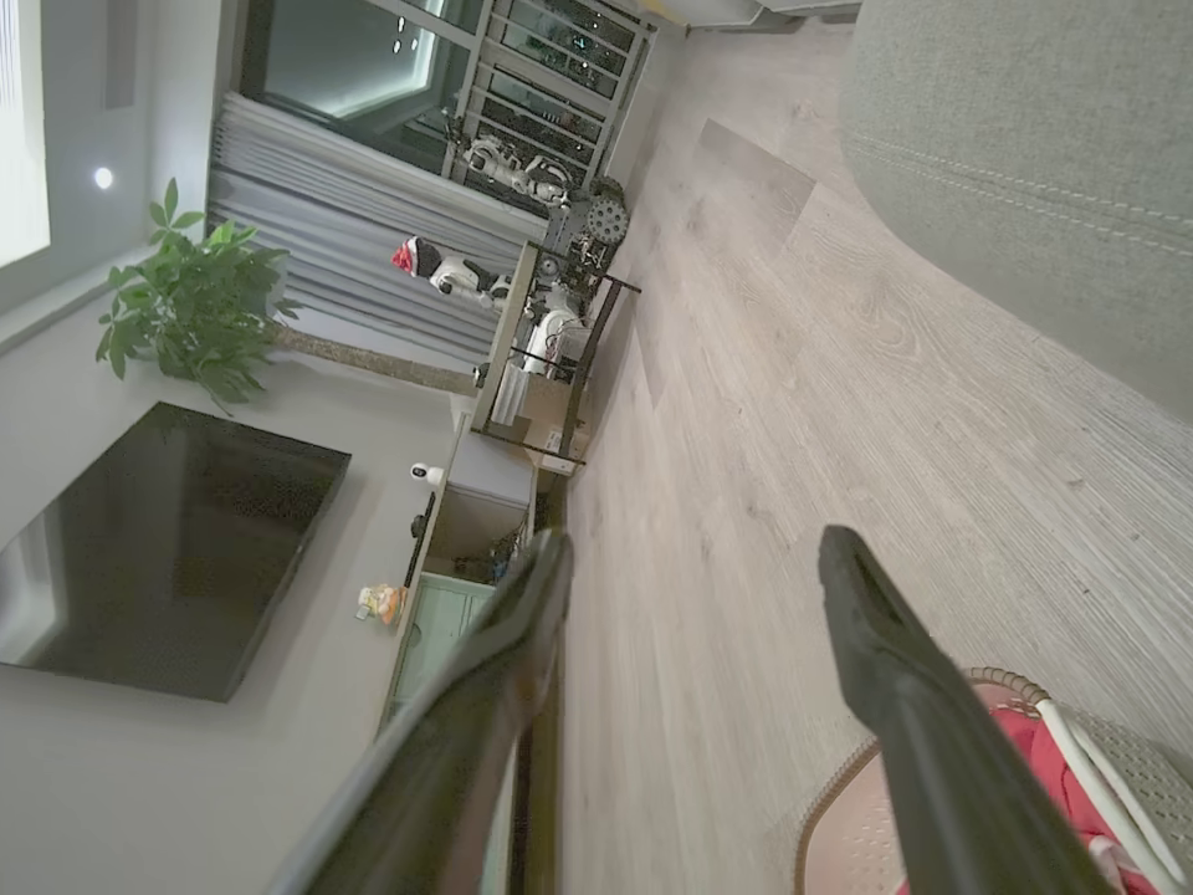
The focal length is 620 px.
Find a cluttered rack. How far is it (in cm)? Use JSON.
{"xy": [554, 325], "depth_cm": 325.7}
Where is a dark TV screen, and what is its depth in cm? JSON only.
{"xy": [146, 548], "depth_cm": 208.2}
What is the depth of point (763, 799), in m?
0.85
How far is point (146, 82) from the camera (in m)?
3.17
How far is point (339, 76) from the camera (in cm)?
354.9
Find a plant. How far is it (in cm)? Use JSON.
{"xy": [195, 312], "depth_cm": 311.4}
